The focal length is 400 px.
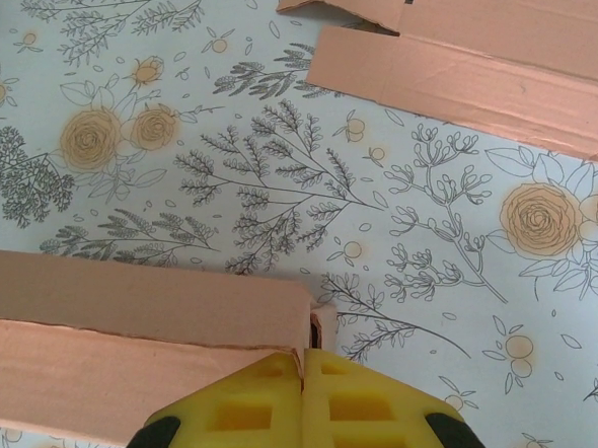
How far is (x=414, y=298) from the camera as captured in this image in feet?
0.669

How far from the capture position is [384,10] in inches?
8.42

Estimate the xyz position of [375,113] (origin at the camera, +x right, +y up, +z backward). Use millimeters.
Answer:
(43, 63, -223)

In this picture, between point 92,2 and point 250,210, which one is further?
point 92,2

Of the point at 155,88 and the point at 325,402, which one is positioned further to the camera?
the point at 155,88

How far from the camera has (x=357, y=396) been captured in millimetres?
71

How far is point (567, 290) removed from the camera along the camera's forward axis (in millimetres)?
196

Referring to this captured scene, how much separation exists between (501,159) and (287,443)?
0.200 metres

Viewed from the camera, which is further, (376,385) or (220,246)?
(220,246)

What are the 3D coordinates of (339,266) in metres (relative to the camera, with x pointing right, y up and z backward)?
(0.021, -0.022, -0.211)

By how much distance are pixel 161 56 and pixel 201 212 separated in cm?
10.5

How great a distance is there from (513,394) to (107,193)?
0.801ft

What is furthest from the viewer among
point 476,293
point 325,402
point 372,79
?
point 372,79

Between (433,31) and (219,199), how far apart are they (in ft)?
0.488

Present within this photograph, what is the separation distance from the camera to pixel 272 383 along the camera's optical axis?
0.075 metres

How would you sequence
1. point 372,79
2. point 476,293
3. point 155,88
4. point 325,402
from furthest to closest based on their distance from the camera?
point 155,88, point 372,79, point 476,293, point 325,402

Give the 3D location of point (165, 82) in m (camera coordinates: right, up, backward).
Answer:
(-0.082, 0.087, -0.242)

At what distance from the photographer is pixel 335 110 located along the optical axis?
0.741ft

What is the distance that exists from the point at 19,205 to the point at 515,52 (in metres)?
0.298

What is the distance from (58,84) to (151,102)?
6.7cm

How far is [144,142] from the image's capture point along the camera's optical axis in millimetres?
237

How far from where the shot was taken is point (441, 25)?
0.695 feet

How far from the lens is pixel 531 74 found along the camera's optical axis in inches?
8.08
